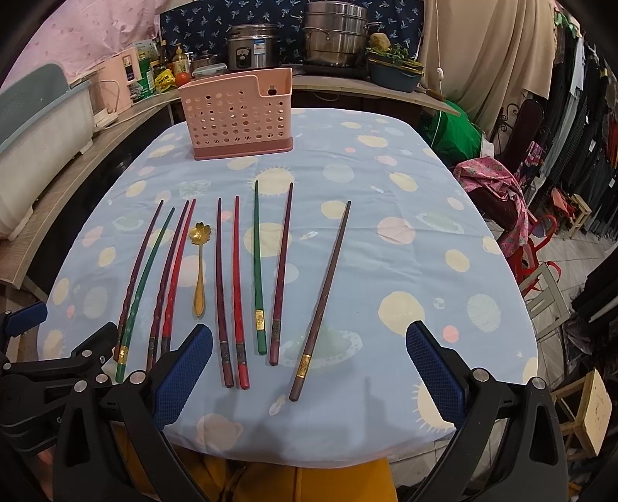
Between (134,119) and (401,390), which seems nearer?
(401,390)

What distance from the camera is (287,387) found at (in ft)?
0.573

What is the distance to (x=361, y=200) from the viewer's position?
0.312 meters

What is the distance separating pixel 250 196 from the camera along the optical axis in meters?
0.313

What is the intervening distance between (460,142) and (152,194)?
117.2 centimetres

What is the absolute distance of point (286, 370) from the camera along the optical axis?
0.184 m

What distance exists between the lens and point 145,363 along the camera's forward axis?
17.4cm

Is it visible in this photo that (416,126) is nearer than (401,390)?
No

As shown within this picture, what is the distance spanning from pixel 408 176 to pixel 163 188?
40.9 centimetres

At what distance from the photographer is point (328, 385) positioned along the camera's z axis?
0.578ft

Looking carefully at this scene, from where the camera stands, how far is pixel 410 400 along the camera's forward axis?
166 millimetres

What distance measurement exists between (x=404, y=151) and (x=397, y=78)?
580 millimetres

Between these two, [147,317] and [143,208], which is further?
[143,208]

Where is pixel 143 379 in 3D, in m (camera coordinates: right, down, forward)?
(-0.059, 0.042, 0.061)

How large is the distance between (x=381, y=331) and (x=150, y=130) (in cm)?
90.9

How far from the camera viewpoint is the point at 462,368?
7.0 centimetres

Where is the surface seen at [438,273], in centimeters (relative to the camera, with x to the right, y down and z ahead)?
(14.4, 1.6, 24.4)

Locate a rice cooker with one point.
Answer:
(251, 46)
